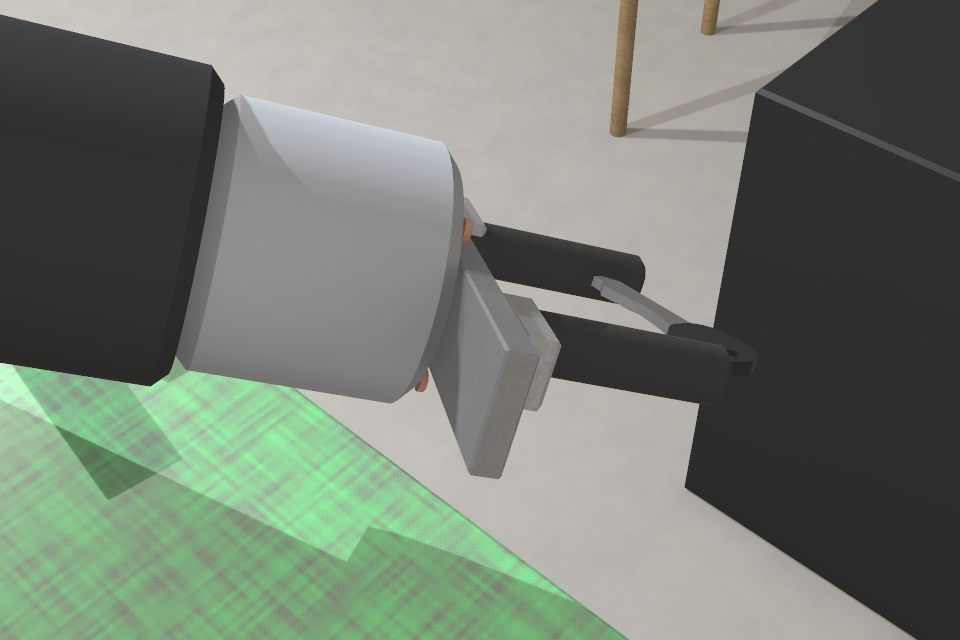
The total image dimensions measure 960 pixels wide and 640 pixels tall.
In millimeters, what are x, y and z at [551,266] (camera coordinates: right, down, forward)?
(17, -13, 274)

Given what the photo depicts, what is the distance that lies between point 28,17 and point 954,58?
1.826 m

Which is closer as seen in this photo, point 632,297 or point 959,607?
point 632,297

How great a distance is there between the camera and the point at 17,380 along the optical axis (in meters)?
0.441

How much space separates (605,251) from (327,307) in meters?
0.089

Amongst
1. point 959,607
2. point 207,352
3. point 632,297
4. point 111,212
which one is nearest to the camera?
point 111,212

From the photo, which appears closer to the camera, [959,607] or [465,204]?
[465,204]

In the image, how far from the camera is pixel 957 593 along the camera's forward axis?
1216mm

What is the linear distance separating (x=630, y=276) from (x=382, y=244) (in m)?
0.084

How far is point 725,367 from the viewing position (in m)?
0.233

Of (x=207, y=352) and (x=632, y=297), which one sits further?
(x=632, y=297)

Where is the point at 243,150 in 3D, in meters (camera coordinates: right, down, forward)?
(-0.043, -0.030, 0.211)

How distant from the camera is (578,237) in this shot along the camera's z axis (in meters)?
1.803

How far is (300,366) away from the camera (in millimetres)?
223

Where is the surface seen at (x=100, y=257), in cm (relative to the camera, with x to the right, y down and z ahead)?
(-6.4, -1.1, 19.8)

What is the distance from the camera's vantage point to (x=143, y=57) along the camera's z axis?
214mm

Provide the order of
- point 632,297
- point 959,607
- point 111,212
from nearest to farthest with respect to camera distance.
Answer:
point 111,212 < point 632,297 < point 959,607

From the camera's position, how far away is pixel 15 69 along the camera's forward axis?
0.198 m

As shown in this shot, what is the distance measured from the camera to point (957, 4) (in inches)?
45.35

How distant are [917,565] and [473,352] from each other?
115.9cm

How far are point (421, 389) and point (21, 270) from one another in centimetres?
7.9

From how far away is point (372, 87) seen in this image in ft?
6.910

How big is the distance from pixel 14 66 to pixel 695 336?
0.474 feet
